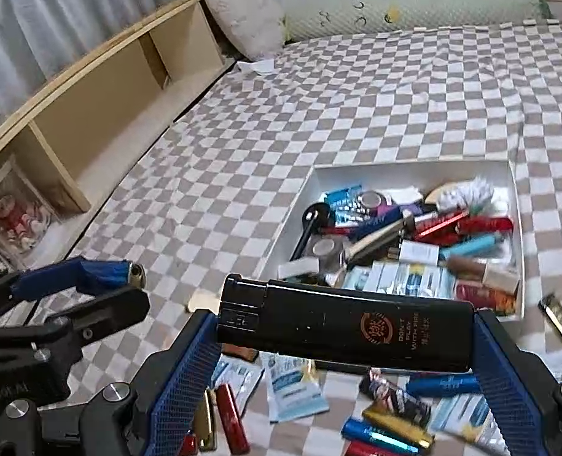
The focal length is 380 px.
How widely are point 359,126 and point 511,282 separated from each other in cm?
48.4

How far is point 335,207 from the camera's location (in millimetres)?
572

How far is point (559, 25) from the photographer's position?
77.6 cm

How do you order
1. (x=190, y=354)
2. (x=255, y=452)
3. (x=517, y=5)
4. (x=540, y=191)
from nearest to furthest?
(x=190, y=354) < (x=255, y=452) < (x=540, y=191) < (x=517, y=5)

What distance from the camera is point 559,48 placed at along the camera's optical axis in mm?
704

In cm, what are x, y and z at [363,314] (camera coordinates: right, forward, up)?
(2.4, 10.9, -2.6)

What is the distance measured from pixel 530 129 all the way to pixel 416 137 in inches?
8.57

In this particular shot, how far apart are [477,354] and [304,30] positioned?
4.357 ft

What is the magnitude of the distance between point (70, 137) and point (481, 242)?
3.499ft

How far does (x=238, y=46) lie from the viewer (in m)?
1.145

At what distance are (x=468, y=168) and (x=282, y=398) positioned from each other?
1.332 ft

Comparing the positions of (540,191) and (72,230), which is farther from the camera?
(72,230)

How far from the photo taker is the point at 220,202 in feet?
2.312

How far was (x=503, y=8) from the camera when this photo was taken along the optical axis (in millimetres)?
884

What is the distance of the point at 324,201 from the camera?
57.1 centimetres

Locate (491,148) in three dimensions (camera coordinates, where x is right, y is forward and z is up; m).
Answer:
(0.349, 0.554, 0.134)

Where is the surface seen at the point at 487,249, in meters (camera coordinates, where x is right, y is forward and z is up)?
(0.243, 0.401, -0.027)

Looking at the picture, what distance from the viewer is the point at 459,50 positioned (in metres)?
0.849

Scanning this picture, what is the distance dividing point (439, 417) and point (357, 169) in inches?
15.45

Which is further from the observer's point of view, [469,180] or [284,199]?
[284,199]

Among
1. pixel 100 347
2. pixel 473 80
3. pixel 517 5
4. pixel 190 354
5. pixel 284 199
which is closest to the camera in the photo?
pixel 190 354

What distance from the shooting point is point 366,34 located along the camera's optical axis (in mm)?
1085
